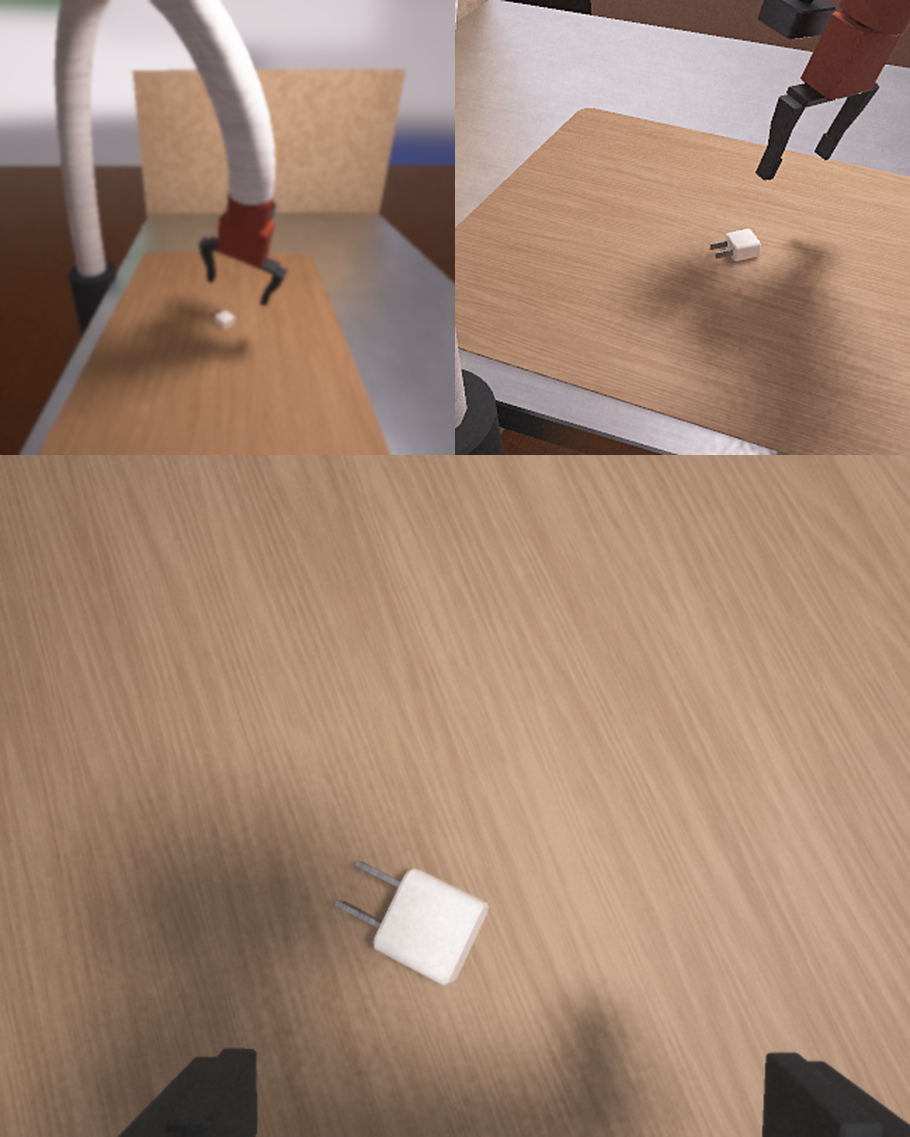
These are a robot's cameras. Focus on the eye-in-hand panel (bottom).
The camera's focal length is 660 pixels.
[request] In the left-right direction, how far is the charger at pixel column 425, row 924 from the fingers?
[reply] left: 1.6 cm
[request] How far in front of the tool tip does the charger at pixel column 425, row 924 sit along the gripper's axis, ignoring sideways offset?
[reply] 7.9 cm
